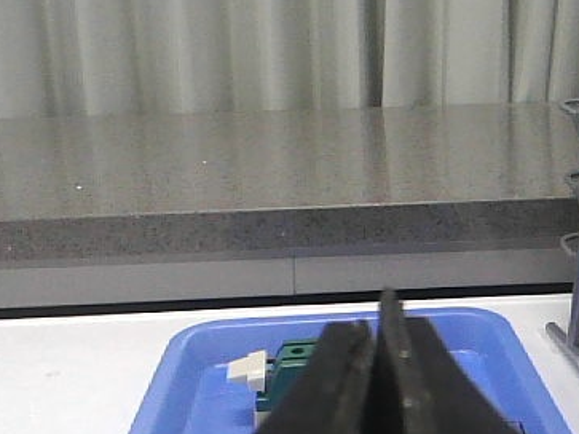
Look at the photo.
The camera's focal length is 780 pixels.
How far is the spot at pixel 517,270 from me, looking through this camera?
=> 0.72 meters
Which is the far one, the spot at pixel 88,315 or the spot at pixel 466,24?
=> the spot at pixel 466,24
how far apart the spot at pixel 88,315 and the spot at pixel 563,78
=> 0.90 meters
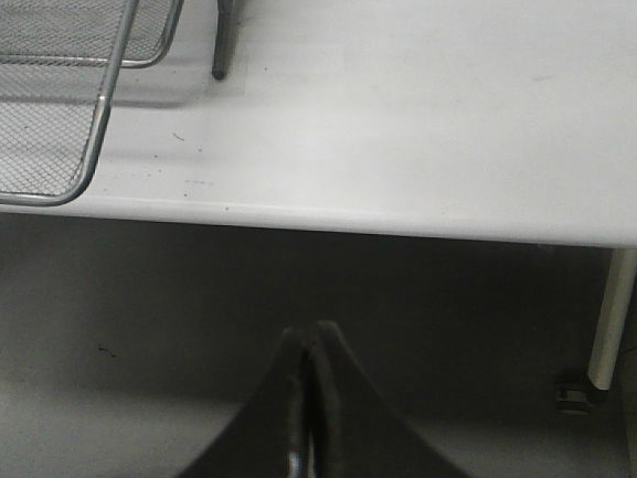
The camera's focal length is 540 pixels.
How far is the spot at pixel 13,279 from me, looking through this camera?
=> 1.15 meters
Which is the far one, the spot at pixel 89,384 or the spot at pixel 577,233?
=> the spot at pixel 89,384
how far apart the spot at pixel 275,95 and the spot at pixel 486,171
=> 0.16 meters
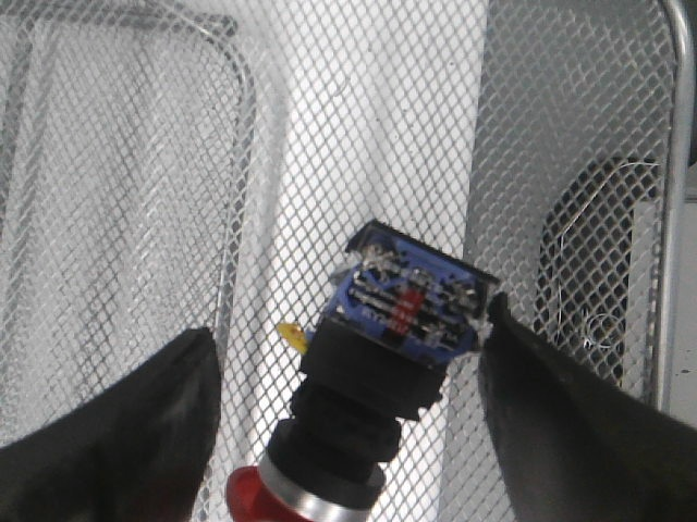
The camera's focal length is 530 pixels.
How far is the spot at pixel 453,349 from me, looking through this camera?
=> 0.12 meters
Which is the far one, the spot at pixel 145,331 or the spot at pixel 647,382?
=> the spot at pixel 145,331
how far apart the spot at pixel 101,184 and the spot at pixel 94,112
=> 0.04 meters
